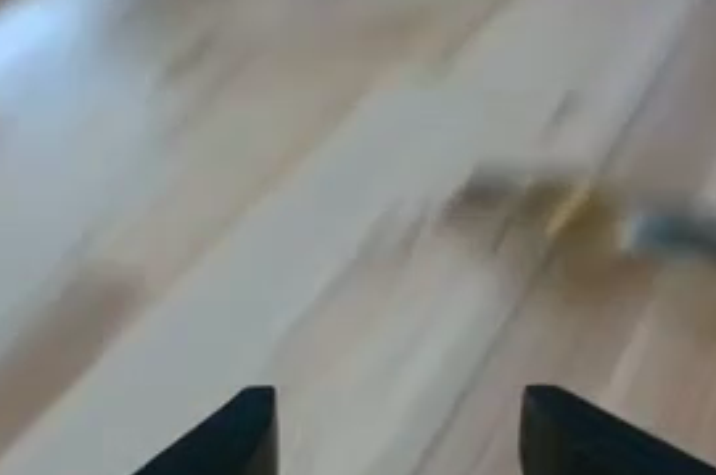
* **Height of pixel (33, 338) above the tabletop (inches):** 0
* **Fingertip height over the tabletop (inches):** 4
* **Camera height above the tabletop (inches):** 8
